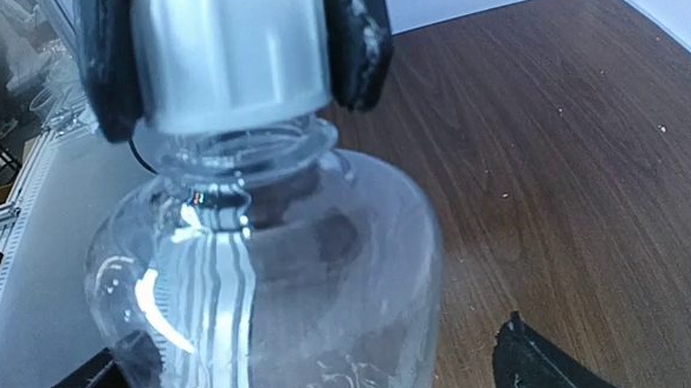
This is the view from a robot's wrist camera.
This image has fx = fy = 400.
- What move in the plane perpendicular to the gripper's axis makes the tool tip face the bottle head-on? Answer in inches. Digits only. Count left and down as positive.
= [0.4, -1.8]
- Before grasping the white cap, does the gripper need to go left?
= yes
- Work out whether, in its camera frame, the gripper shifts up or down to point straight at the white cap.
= up
